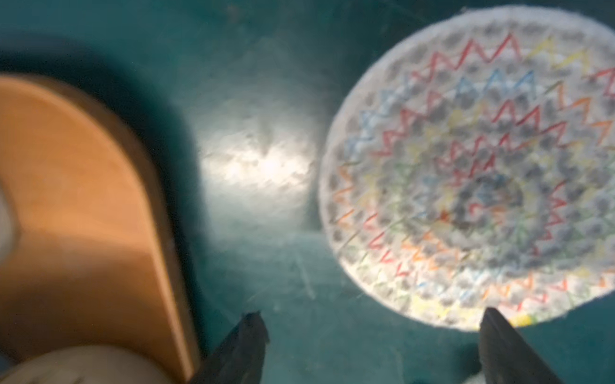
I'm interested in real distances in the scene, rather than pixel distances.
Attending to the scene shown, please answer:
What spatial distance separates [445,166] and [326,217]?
4.3cm

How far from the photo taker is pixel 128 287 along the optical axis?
15.5 cm

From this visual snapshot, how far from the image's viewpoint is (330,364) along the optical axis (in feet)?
0.506

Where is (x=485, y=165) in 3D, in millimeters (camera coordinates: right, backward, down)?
(56, -90, -8)

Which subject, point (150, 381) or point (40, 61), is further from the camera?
point (150, 381)

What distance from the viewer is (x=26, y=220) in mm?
151

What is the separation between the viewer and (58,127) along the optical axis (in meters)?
0.123

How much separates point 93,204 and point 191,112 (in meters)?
0.057

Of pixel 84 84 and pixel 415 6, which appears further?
pixel 84 84

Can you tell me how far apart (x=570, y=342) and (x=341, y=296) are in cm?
9.0

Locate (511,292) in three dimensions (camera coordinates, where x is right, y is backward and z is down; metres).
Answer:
(0.073, -0.106, 0.034)

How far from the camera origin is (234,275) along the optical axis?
5.55 inches

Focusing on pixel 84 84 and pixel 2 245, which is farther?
pixel 2 245

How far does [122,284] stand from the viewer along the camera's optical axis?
0.155m

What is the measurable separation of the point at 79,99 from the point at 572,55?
142 millimetres

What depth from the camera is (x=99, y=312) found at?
0.553ft

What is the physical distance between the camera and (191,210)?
0.425 feet
